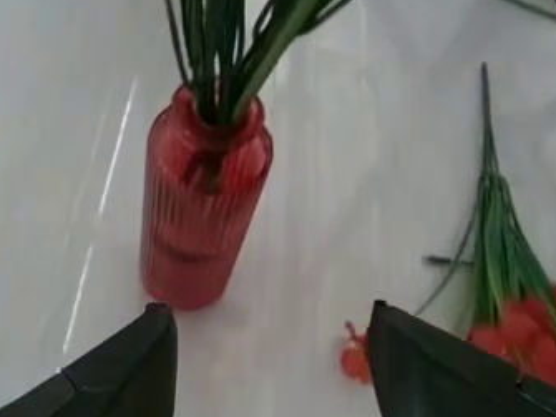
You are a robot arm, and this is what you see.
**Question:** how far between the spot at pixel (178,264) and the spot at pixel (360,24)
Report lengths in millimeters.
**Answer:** 305 millimeters

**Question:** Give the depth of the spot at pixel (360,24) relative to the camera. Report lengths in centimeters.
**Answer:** 47.0 centimeters

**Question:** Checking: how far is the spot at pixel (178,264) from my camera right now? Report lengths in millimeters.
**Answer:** 256 millimeters

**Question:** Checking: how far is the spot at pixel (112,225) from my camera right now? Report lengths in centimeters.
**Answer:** 31.0 centimeters

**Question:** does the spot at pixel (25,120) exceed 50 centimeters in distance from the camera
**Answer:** no

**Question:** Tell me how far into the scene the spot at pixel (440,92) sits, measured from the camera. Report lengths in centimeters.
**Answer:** 44.4 centimeters

